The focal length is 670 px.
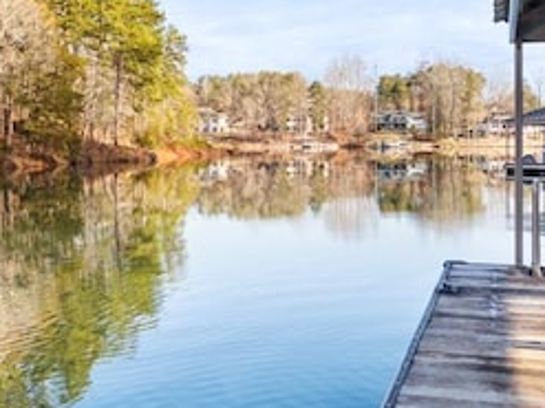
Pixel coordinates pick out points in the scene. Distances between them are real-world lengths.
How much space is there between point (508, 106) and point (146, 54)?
3939cm

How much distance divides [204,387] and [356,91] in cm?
6624

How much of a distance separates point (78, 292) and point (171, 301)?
1.20m

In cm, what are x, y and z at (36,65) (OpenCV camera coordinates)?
(-1002, -608, 2908)

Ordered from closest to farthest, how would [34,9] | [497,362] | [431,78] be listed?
[497,362]
[34,9]
[431,78]

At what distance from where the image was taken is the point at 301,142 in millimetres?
65450

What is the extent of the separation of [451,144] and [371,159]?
1415 cm

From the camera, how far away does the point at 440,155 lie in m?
53.1

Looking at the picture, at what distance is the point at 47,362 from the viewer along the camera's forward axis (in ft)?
19.7

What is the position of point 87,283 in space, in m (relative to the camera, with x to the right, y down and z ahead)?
(-2.31, 0.95, 8.88)

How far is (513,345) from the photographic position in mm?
4106

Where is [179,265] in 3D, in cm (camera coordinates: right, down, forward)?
(-131, 85, 1005)

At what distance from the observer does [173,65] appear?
42.0 m

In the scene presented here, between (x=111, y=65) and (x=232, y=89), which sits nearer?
(x=111, y=65)

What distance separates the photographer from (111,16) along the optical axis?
112ft

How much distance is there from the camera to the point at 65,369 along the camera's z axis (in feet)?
19.2

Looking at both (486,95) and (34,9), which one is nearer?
(34,9)

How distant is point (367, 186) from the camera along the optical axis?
77.5ft

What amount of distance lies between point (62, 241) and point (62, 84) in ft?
62.7

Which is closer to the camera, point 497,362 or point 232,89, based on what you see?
point 497,362

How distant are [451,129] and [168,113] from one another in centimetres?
3012

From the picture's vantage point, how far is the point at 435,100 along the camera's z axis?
204 ft

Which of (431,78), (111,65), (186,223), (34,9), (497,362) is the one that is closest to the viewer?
(497,362)
